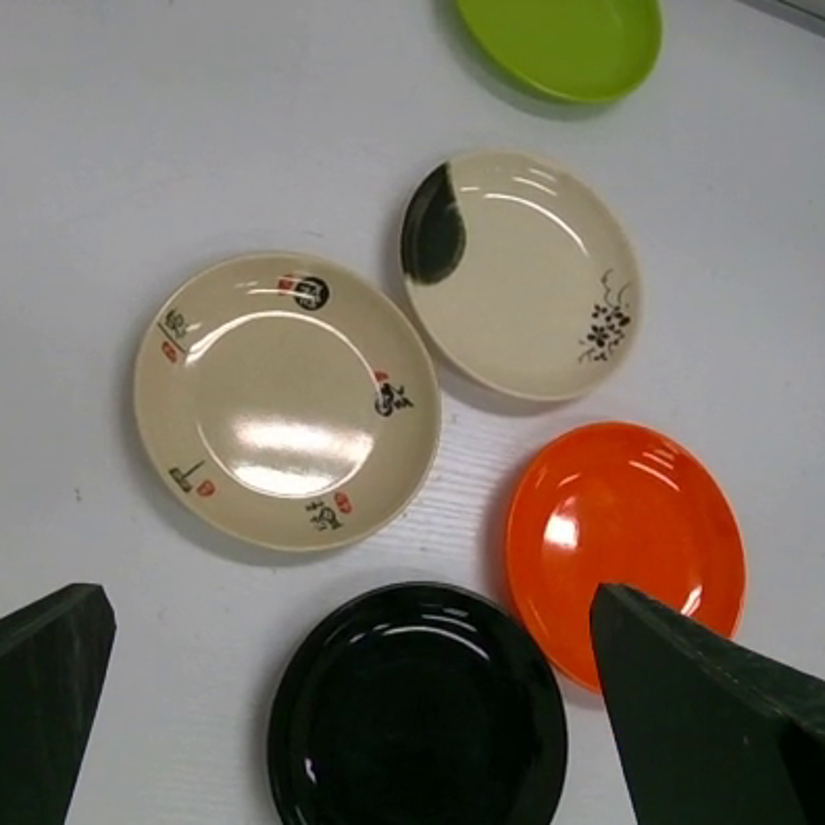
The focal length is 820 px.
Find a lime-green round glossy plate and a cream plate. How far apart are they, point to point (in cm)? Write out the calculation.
Lime-green round glossy plate: at (578, 51), depth: about 51.0 cm
Cream plate: at (523, 282), depth: about 46.6 cm
Gap across the image: about 16.5 cm
Depth gap = 51.0 - 46.6 = 4.4 cm
Distance = sqrt(gap across the image^2 + depth gap^2) = sqrt(16.5^2 + 4.4^2) = 17.1 cm
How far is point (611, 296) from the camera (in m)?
0.481
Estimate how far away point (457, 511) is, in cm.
42.5
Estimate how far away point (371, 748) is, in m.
0.377
